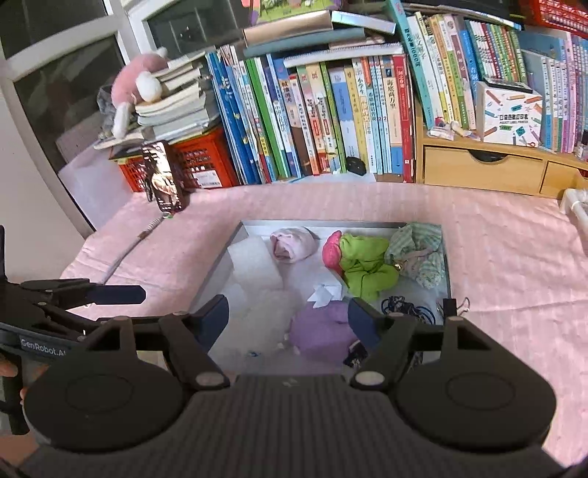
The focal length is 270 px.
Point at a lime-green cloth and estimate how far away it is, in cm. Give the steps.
Pixel: (366, 274)
Edges: (359, 236), (377, 297)
Size in the image = sqrt((377 - 359)^2 + (297 - 236)^2) = 64 px
Actual size: about 7.0 cm
Distance from the camera = focal length * actual size / size in the image = 270 * 7.0 / 64 = 29.5 cm
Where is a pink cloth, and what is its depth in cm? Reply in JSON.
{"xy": [517, 257], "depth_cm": 27.9}
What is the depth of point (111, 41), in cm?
53.7
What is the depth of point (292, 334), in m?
0.26
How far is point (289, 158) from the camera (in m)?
0.54
